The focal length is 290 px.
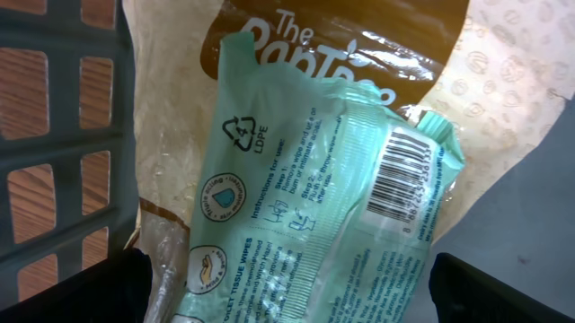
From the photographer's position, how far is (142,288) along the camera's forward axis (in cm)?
9.4

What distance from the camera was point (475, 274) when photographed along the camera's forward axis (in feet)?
0.25

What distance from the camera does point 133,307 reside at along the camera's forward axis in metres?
0.09
